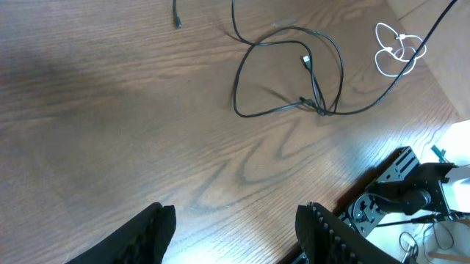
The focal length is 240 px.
Query: sideways offset the paler brown board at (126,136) vs gripper
Result: Estimate: 17.6 centimeters to the left.
Query: Measured only along the gripper's pointing direction, how far away from the fingertips is the paler brown board?
Result: Something like 26.8 centimeters.
